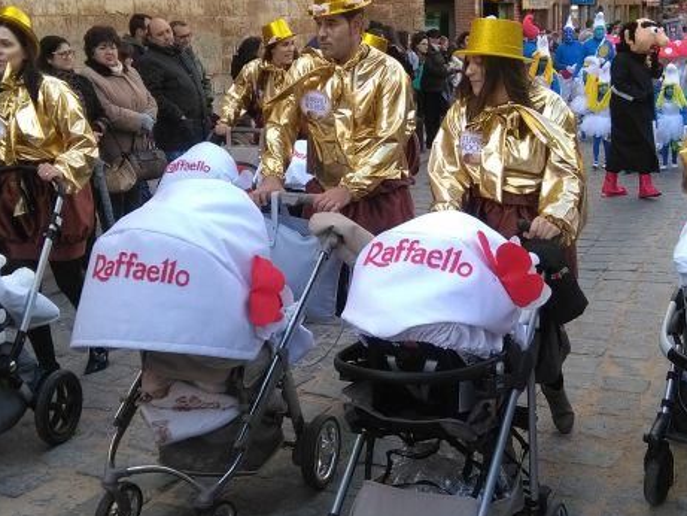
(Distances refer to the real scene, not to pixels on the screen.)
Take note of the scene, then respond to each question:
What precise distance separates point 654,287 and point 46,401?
168 inches

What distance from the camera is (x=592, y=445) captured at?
13.9 ft

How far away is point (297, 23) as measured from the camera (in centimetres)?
1551

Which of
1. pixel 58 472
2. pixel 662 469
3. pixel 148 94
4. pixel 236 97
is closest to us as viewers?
pixel 662 469

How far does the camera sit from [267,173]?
4738mm

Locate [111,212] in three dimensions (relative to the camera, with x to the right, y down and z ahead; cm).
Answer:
(-161, -32, 664)

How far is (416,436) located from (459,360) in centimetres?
28

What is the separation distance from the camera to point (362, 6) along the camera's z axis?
4.45 m

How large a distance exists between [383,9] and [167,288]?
18449 millimetres

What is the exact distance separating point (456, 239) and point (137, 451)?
7.32ft

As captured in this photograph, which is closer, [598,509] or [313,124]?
[598,509]

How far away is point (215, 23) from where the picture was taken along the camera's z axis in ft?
46.0

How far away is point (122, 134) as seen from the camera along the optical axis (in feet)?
22.0

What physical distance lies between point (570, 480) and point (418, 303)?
1.59 meters

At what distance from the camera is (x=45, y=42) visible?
616 centimetres

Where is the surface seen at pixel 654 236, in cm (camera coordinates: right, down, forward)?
(277, -19, 826)

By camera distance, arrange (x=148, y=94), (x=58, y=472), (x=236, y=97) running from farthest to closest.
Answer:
(x=236, y=97) → (x=148, y=94) → (x=58, y=472)

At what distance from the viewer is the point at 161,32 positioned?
26.9 feet

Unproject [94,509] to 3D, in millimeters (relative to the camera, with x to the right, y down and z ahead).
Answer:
(-991, 1002, 3868)

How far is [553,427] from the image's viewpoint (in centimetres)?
443

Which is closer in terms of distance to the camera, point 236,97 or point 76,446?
point 76,446

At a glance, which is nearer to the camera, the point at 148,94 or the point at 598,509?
the point at 598,509

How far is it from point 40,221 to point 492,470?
9.71 ft
